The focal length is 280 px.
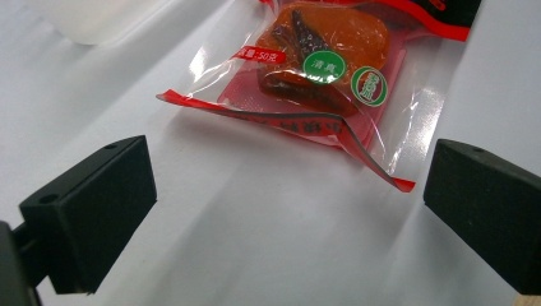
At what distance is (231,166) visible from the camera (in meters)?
0.12

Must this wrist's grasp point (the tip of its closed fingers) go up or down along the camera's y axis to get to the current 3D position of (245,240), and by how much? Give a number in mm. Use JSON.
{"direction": "down", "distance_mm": 28}

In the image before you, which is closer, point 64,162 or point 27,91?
point 64,162

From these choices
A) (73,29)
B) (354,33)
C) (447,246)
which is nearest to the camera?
(447,246)

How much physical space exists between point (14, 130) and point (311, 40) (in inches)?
6.64

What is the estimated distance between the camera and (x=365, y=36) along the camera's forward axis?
12.1 cm

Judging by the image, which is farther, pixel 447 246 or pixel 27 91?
pixel 27 91

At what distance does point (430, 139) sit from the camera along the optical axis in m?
0.12

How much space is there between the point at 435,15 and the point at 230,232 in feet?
0.46

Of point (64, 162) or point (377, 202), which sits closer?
point (377, 202)

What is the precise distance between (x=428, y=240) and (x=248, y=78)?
0.330 ft

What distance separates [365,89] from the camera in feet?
0.36

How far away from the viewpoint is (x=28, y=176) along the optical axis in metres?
0.14

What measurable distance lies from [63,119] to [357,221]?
0.16m

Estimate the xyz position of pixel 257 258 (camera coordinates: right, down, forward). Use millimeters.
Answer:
(-5, 41, 106)

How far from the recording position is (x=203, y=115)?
0.14 meters

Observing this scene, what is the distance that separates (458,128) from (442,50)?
45 mm

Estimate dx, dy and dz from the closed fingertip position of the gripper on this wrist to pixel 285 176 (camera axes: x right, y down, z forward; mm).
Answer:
(-4, 4, 7)

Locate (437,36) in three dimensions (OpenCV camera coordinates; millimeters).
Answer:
(84, -58, 137)

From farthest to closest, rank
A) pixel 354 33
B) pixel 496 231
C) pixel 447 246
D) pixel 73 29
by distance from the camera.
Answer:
pixel 73 29 > pixel 354 33 > pixel 447 246 > pixel 496 231

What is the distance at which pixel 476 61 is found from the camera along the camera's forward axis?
0.13 m

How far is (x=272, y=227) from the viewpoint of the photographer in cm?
11.0

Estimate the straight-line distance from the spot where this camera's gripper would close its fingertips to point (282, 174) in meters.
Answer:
0.009

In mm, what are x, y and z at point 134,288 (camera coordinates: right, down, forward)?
(-53, 54, 108)

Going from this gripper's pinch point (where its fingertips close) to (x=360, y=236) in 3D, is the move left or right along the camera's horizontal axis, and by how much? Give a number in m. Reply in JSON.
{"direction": "right", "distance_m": 0.024}

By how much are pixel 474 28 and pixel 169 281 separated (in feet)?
0.61

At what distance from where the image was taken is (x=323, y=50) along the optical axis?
0.12 m
